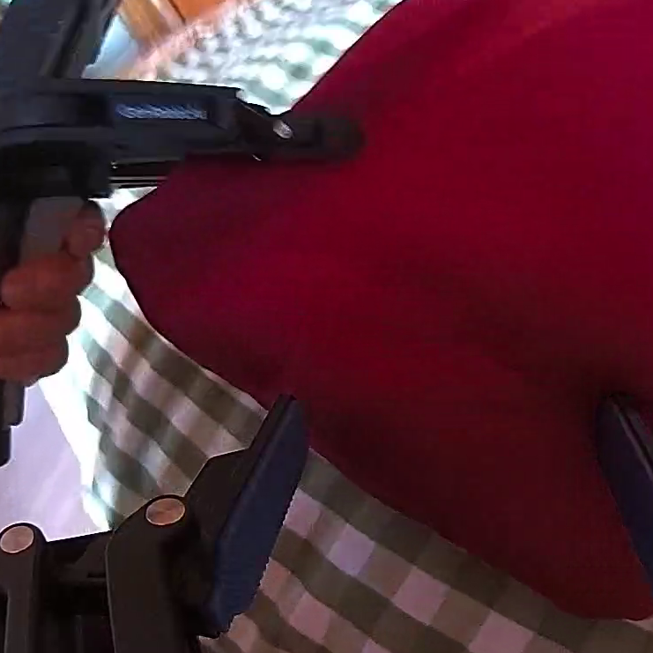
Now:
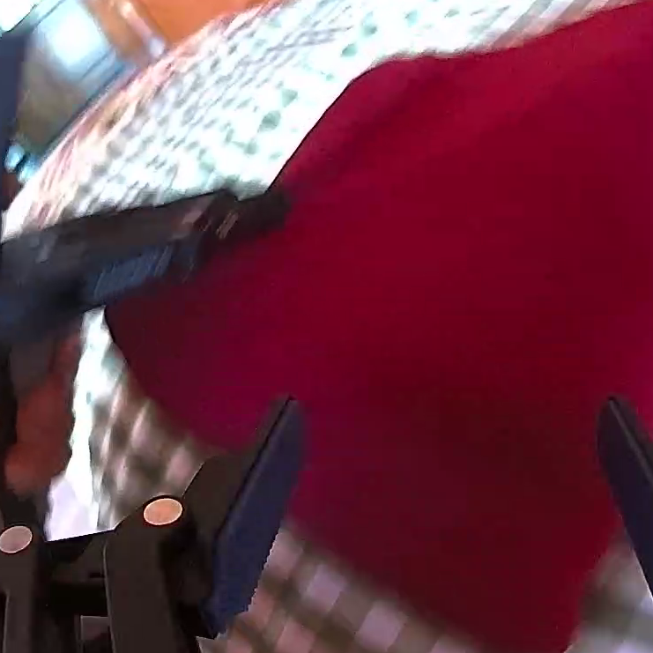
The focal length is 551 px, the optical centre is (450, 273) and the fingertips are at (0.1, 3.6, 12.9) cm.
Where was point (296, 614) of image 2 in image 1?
[313, 588]
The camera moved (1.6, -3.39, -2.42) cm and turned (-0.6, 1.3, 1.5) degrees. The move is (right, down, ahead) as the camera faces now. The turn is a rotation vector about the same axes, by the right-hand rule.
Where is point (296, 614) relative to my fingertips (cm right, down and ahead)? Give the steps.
In image 1: (313, 588)
Lens distortion: too large to triangulate
Depth ≈ 19.6 cm
Right of the camera ≈ -6.6 cm
Down from the camera ≈ 14.7 cm
From the fingertips = (right, down, depth) - fingertips = (-6.6, 14.7, 19.6) - (0.1, 3.6, 12.9) = (-6.7, 11.1, 6.7) cm
Between the fingers? no
